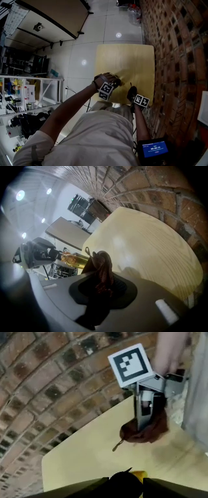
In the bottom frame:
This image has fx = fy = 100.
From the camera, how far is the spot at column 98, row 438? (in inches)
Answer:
15.3 inches, roughly.
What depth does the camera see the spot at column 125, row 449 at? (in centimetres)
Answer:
I'd estimate 30.9 centimetres.
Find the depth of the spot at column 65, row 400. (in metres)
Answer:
0.370 metres or so.
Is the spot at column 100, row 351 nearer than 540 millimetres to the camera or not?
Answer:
yes
